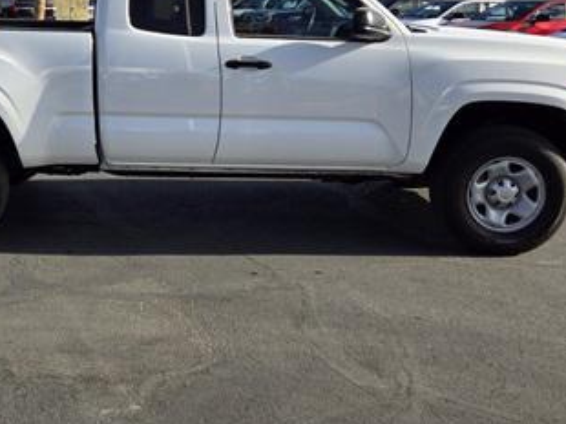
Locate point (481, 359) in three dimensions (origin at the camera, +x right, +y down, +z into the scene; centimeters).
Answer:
(93, 69, 414)

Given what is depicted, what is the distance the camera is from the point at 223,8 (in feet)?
17.0

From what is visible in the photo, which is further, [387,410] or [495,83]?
[495,83]

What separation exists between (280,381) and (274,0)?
8.60 ft

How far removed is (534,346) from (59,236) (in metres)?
3.13

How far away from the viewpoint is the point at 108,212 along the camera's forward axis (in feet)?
20.7

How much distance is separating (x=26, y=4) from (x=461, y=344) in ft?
89.8

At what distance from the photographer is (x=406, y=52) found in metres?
5.30

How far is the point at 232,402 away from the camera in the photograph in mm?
3562

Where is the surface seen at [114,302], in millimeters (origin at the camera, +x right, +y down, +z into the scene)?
(-943, 503, 4554)

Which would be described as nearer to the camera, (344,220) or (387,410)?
(387,410)

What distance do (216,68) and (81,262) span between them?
4.94 feet

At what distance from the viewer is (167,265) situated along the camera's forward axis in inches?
204

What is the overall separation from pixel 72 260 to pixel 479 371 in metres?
2.58

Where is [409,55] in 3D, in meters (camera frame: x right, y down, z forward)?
(0.81, -1.00, 5.30)

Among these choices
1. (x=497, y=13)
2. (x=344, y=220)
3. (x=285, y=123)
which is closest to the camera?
(x=285, y=123)

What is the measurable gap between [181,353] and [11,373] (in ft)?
2.62

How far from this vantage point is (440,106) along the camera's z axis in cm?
536

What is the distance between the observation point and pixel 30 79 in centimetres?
497

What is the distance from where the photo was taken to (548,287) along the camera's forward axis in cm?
519

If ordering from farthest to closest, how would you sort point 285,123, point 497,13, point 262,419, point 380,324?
point 497,13 → point 285,123 → point 380,324 → point 262,419

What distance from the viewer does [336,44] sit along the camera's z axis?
5241mm

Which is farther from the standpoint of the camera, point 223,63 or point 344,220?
point 344,220
